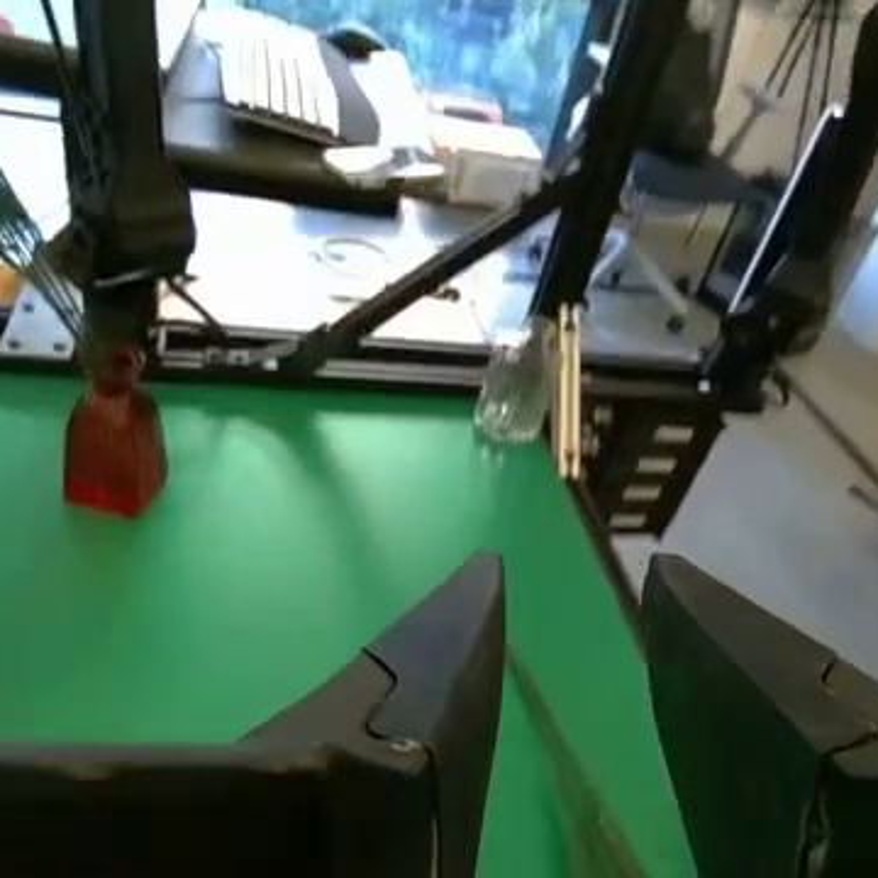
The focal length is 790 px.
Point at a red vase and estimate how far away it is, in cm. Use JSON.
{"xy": [115, 447], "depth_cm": 51.1}
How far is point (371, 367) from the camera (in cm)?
72.4
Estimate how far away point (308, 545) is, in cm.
56.0
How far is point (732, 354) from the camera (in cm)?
83.4
